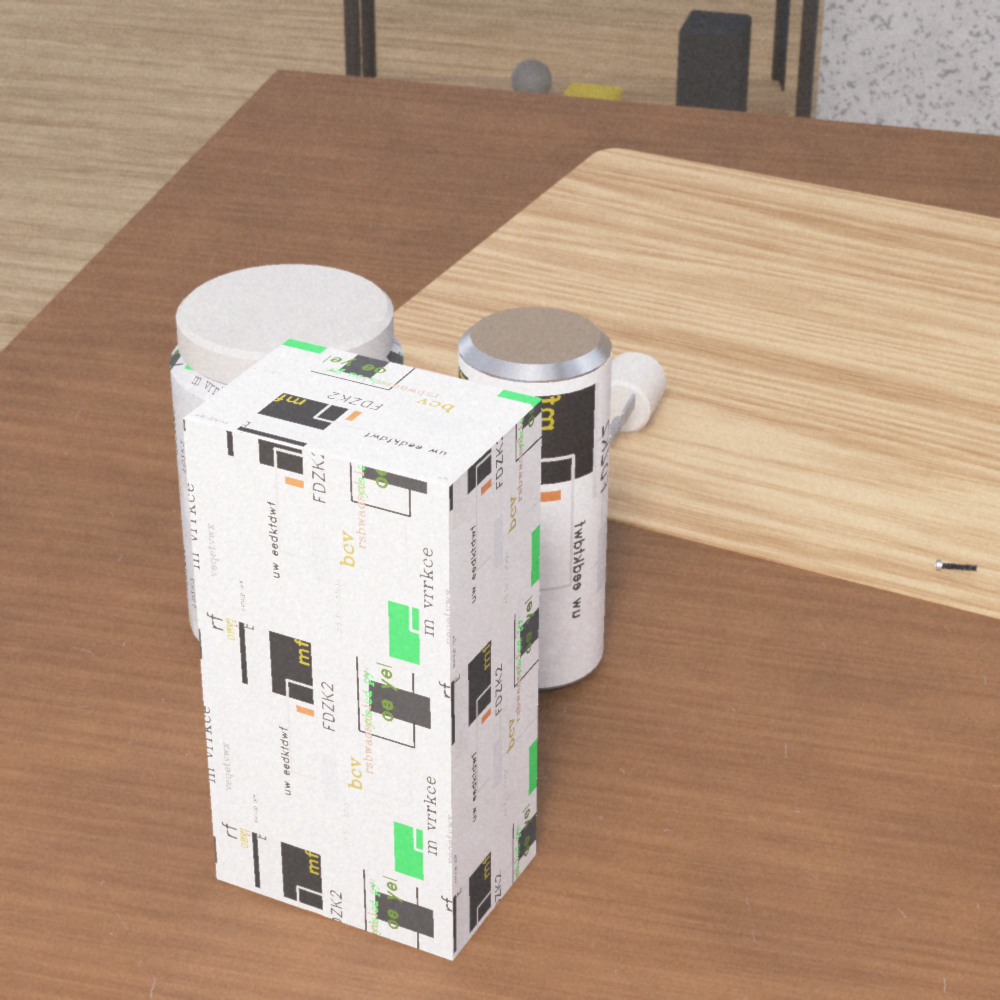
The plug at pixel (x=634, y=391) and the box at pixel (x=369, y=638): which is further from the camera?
The plug.
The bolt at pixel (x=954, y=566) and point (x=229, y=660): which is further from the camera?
The bolt at pixel (x=954, y=566).
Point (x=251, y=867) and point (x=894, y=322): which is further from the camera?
Point (x=894, y=322).
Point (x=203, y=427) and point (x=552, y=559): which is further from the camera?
Point (x=552, y=559).
